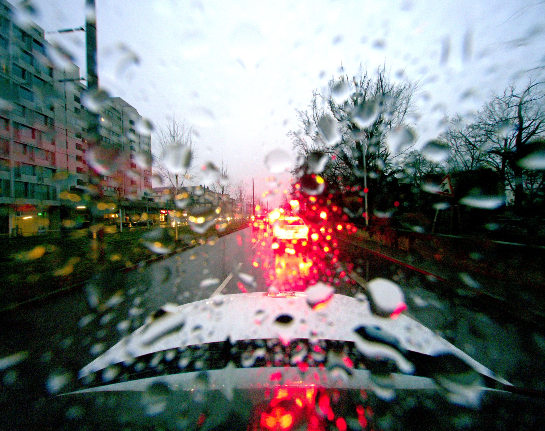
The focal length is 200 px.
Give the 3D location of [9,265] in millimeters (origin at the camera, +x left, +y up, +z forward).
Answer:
(8214, -1565, 6267)

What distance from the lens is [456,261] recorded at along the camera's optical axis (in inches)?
212

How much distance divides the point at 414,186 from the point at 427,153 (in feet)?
3.81

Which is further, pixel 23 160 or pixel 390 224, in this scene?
pixel 23 160

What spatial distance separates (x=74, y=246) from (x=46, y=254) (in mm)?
2347

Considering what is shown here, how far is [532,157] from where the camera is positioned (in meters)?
5.56

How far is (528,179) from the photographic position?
5.85 metres

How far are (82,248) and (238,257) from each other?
321 inches

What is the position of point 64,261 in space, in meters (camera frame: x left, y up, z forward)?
(7.22, -1.57, 6.93)

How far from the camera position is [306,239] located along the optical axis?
9.83 meters

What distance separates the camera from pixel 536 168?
5.58m

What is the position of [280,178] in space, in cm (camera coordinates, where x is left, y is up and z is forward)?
(-127, 1091, 6254)

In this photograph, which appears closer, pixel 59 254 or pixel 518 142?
pixel 518 142

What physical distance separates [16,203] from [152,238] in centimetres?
3272

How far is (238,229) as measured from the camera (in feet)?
71.4

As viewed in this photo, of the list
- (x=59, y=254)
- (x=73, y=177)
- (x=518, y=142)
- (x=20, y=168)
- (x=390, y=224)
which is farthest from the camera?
(x=73, y=177)

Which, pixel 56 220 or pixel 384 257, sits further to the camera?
pixel 56 220

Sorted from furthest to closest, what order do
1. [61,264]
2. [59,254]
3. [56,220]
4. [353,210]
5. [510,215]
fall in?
1. [56,220]
2. [353,210]
3. [510,215]
4. [59,254]
5. [61,264]

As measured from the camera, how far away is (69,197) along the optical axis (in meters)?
34.7

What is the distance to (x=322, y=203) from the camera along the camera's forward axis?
26.6 m

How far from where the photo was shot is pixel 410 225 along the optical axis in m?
11.8

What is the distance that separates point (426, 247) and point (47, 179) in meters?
50.3

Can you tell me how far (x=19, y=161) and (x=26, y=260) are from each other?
3789 centimetres
